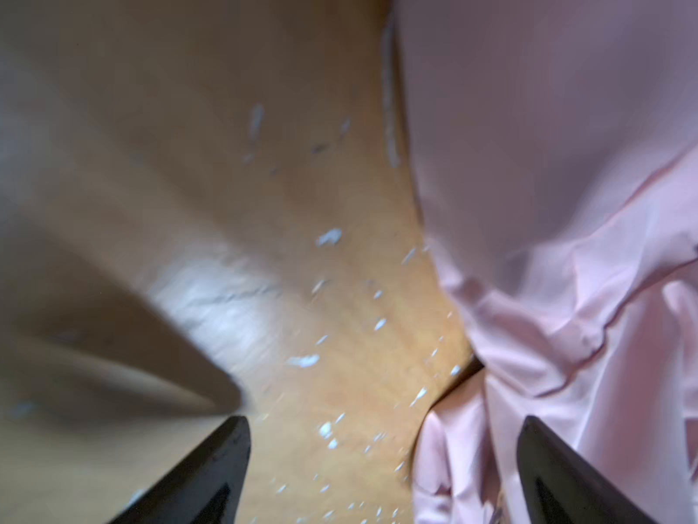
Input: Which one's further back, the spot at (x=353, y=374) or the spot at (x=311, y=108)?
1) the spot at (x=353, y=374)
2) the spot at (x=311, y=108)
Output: 1) the spot at (x=353, y=374)
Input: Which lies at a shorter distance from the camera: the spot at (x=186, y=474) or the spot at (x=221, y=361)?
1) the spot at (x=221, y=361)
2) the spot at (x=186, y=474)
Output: 2) the spot at (x=186, y=474)
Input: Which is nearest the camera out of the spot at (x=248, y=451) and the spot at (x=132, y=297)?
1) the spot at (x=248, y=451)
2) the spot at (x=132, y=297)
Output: 2) the spot at (x=132, y=297)
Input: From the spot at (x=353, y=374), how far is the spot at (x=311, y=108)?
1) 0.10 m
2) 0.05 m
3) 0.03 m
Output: 1) 0.10 m
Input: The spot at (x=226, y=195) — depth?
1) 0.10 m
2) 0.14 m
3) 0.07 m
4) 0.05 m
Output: 3) 0.07 m
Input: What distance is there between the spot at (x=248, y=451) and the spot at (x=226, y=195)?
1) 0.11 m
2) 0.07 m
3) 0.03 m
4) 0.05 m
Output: 2) 0.07 m
